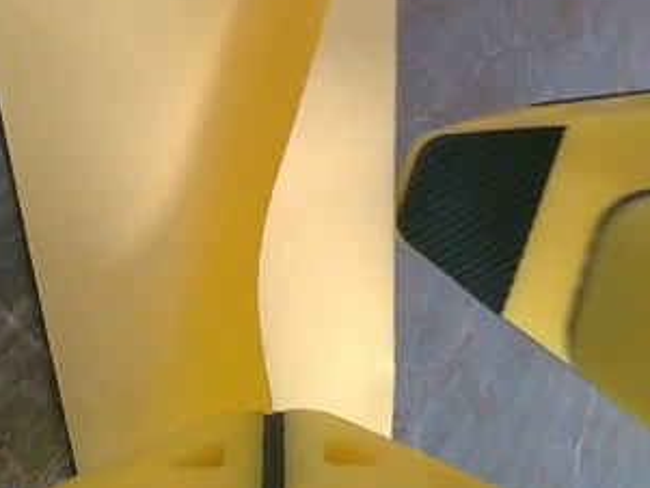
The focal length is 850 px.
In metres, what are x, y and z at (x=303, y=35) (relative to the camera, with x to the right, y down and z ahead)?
(-0.003, -0.030, 0.121)

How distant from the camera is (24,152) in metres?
0.085

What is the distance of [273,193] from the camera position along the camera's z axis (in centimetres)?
12.2

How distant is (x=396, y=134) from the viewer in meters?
0.154

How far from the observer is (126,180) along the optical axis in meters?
0.097

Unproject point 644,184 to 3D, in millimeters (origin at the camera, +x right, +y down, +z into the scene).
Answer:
(46, -9, 126)

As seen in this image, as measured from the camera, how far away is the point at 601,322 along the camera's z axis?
0.070m

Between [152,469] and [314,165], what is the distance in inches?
2.41

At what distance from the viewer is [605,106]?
0.434ft

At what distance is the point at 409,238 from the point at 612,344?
57mm

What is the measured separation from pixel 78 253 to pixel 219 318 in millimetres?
28

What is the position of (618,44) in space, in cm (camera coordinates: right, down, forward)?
(9.1, -6.2, 26.6)

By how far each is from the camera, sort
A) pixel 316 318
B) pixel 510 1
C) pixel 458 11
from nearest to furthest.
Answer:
pixel 316 318
pixel 458 11
pixel 510 1

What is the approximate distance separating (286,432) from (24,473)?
1.19 inches

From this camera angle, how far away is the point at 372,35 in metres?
0.139

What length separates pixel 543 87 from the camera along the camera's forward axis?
0.703 feet

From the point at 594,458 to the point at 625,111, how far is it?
0.705 ft

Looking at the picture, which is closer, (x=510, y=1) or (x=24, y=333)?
(x=24, y=333)

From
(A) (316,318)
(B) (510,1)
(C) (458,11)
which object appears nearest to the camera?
(A) (316,318)

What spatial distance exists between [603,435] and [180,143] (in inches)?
10.20

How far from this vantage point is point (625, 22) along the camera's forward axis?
270 millimetres

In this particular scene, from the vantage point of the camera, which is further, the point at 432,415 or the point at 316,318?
the point at 432,415

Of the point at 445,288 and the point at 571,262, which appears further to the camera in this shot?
the point at 445,288
